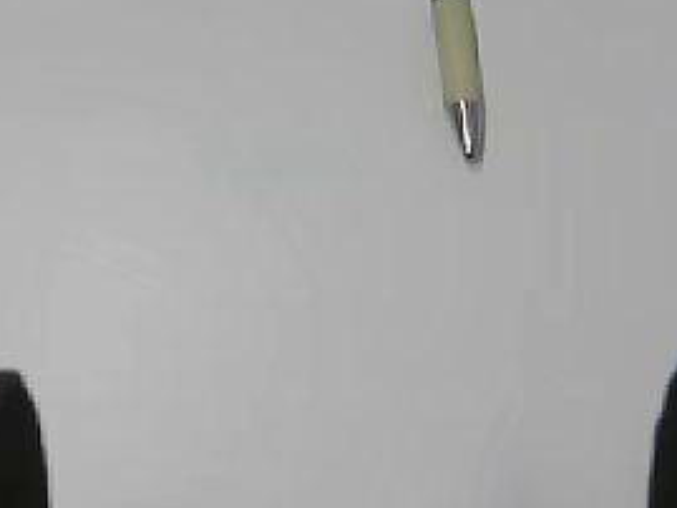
Prompt: What's the camera's distance to the point at x=632, y=353 in inches?
Response: 13.2 inches

Prompt: From this vantage point, how far off is the point at x=280, y=46 in inches?
Response: 14.8 inches

Prompt: please estimate depth for the point at x=230, y=245
Report lengths in inches.
Response: 13.8 inches

